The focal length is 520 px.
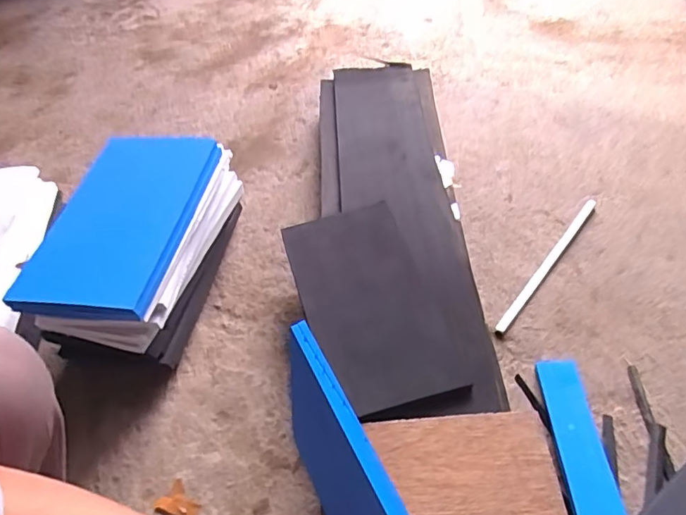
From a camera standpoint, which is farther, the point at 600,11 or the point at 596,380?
the point at 600,11

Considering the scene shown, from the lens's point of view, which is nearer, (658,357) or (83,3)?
(658,357)

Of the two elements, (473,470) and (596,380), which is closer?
(473,470)

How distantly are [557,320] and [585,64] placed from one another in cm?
67.0

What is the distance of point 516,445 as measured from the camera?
19.98 inches

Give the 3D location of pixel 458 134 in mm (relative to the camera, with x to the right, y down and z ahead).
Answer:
(207, -221, 925)

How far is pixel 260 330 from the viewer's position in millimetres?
694

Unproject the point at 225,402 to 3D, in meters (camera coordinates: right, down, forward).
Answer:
(-0.143, 0.176, 0.627)

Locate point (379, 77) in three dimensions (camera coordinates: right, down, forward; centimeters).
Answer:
(6.7, -33.6, 96.1)

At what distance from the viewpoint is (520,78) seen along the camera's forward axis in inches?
41.55

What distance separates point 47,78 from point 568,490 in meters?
1.267

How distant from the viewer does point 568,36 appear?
3.795 ft

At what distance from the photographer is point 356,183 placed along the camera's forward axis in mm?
748

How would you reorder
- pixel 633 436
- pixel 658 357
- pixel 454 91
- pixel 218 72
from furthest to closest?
pixel 218 72 → pixel 454 91 → pixel 658 357 → pixel 633 436

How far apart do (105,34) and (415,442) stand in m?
1.248

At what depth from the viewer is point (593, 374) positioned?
2.034 ft

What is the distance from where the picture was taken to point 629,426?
58.2cm

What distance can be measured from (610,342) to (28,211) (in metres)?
0.792

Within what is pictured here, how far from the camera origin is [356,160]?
79.2 cm

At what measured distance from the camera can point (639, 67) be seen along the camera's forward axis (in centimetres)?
106.7

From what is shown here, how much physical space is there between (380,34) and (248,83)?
333 millimetres

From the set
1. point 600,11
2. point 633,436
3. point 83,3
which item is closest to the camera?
point 633,436

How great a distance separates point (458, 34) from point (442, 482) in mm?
1007
